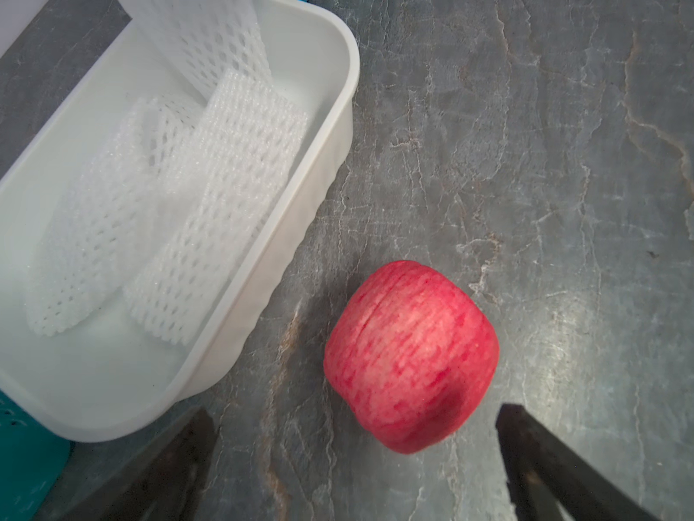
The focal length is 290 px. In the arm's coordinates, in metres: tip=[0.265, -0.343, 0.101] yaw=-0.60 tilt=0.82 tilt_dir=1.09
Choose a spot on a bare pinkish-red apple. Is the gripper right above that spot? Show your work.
Bare pinkish-red apple: at (410, 357)
Going straight down, the gripper lands at: (356, 411)
Gap right in the image ≈ 0.022 m
Gap up in the image ≈ 0.019 m
Image right, in the arm's axes = (cos(yaw), sin(yaw)) = (cos(-0.60), sin(-0.60)) = (0.825, -0.565)
Image up, in the arm's axes = (-sin(yaw), cos(yaw)) = (0.565, 0.825)
Move = gap right × image right + gap up × image up = 0.022 × (0.825, -0.565) + 0.019 × (0.565, 0.825) = (0.029, 0.003) m
Goal = tip + move = (0.265, -0.343) + (0.029, 0.003) = (0.294, -0.340) m
Length of the move = √(0.029² + 0.003²) = 0.029 m
Lined up (within 0.02 m)? 0.029 ≥ 0.02, so no
